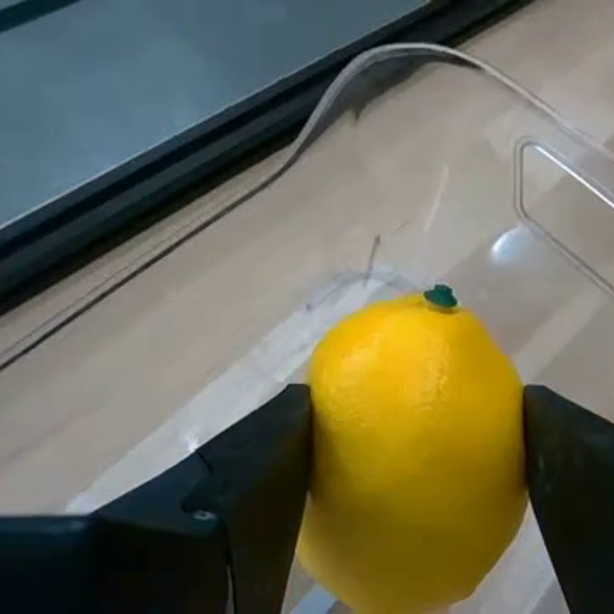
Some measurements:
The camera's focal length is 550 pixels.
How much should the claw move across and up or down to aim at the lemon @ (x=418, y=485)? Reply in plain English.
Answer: The alignment correction needed for the lemon @ (x=418, y=485) in the gripper's frame is 0.1 inches left and 0.1 inches down.
